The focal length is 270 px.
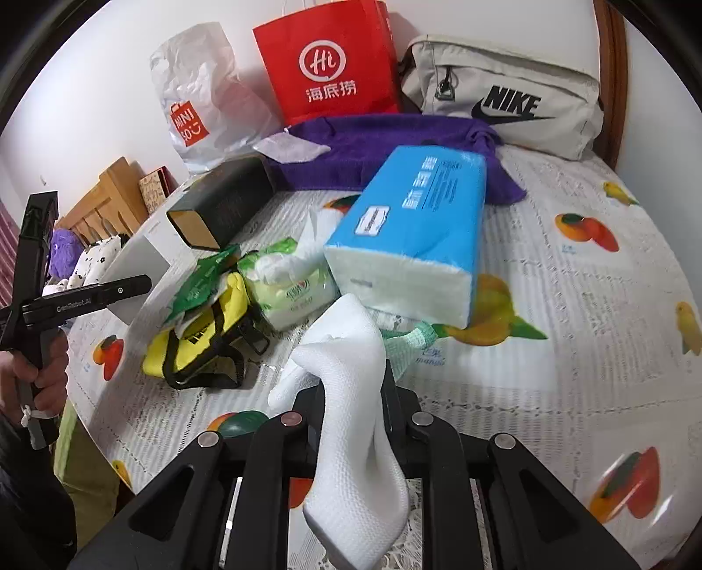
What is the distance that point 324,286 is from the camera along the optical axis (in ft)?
0.620

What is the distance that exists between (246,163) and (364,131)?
0.236 metres

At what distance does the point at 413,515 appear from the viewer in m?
0.101

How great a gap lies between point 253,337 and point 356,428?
0.121m

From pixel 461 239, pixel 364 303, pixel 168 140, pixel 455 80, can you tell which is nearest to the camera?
pixel 461 239

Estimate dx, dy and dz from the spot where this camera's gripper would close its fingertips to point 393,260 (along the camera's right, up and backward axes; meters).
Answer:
(0.019, 0.057, -0.013)

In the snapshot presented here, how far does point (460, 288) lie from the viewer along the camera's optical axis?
0.451 feet

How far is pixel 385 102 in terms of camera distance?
386 millimetres

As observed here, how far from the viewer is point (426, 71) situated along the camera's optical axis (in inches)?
12.50

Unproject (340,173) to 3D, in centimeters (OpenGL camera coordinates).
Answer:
(-1.8, 14.2, -28.3)

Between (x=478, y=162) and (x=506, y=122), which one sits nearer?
(x=478, y=162)

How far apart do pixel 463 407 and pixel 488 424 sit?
0.018m

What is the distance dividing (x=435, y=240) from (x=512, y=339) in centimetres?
8.3

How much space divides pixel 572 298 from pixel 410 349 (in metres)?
0.140

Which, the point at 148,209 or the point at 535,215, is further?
the point at 148,209

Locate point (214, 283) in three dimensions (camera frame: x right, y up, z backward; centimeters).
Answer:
(-11.7, 1.2, -20.1)

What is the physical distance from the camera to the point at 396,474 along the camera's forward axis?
2.45 inches

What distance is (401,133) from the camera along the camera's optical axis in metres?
0.383

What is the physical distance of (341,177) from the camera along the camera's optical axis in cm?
28.7

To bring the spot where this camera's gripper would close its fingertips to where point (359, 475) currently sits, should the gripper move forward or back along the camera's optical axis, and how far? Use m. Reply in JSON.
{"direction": "back", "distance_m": 0.069}

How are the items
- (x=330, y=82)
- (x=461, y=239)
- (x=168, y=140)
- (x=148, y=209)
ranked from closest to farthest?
(x=461, y=239), (x=330, y=82), (x=168, y=140), (x=148, y=209)

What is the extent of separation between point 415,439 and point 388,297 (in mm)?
105

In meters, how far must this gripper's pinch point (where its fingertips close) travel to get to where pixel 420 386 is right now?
0.043

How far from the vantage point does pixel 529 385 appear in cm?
13.1

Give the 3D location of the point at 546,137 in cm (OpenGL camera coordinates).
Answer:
(30.1, 25.5, -29.1)

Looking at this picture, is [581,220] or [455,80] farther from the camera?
[455,80]

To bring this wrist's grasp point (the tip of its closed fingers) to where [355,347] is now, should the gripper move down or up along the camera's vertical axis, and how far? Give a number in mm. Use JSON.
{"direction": "up", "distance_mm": 18}
